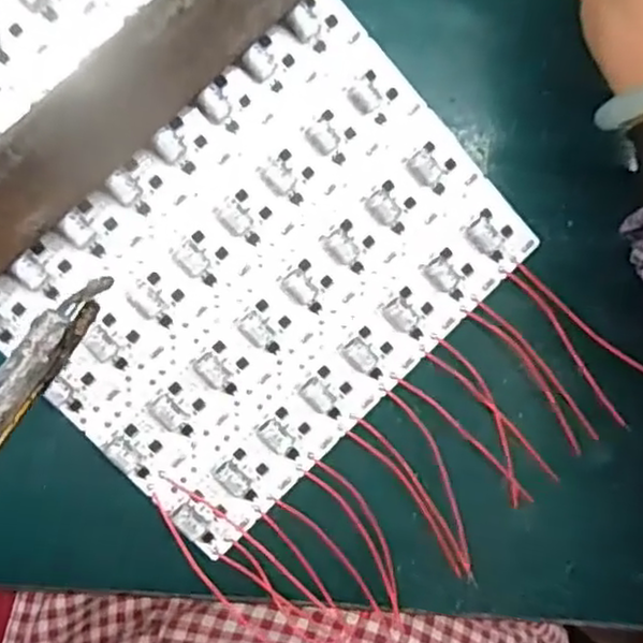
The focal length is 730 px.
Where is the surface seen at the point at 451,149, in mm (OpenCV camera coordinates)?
(57, -76, 329)

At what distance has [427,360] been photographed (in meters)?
0.331

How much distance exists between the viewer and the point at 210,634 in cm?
36.3

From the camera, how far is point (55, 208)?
27.8cm

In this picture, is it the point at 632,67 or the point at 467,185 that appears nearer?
the point at 632,67

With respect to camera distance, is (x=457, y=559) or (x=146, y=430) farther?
(x=457, y=559)

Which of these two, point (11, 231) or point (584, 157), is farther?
point (584, 157)

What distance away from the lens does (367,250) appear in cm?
32.3

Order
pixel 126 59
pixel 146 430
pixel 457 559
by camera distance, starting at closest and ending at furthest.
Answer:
1. pixel 126 59
2. pixel 146 430
3. pixel 457 559

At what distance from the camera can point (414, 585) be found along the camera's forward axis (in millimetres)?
339

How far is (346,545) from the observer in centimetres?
32.8

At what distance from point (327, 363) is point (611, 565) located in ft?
0.562

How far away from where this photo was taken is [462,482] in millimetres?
336

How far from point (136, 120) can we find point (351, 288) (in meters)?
0.114

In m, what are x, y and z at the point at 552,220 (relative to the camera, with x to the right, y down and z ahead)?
(0.106, -0.047, 0.345)

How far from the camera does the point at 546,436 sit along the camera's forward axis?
34.8 cm

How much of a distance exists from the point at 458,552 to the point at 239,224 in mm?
176

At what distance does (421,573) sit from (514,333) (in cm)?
11.8

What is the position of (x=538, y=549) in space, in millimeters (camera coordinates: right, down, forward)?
(102, 107, 352)

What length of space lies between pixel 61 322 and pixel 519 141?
0.721ft

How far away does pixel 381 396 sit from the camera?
32.7cm

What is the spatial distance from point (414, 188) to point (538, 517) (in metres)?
0.164

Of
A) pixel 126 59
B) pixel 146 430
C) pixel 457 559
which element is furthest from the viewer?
pixel 457 559
